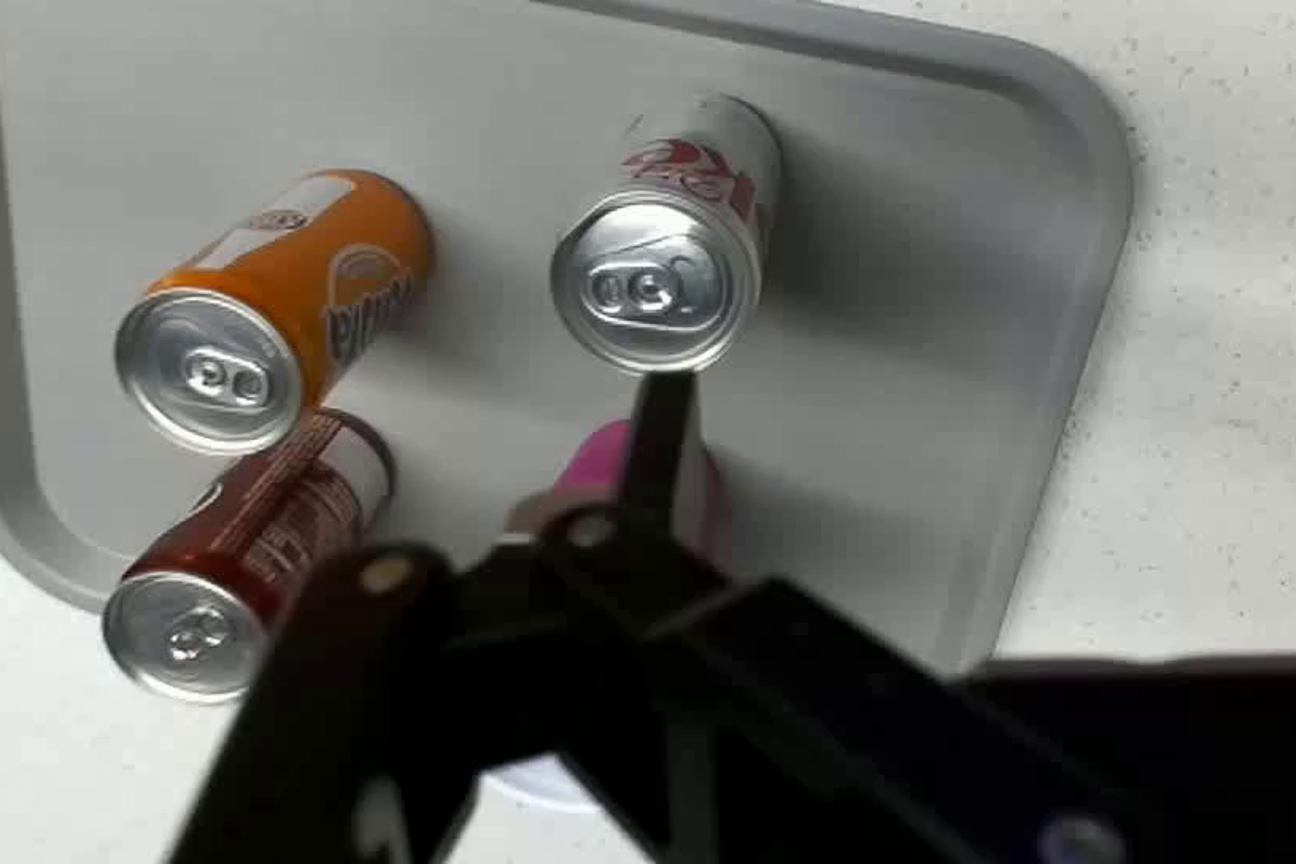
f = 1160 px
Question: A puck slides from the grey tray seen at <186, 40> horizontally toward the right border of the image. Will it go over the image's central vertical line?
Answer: yes

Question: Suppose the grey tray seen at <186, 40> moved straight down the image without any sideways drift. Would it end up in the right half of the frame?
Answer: no

